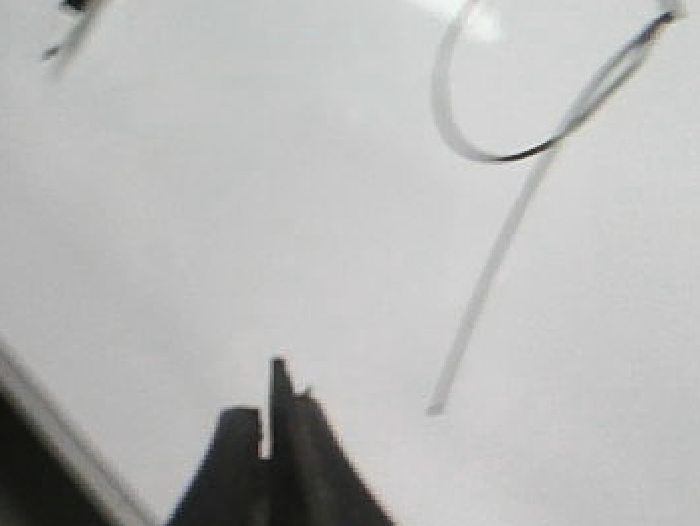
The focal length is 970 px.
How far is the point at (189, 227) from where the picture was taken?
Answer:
0.51 m
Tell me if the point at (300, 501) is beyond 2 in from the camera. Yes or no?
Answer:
yes
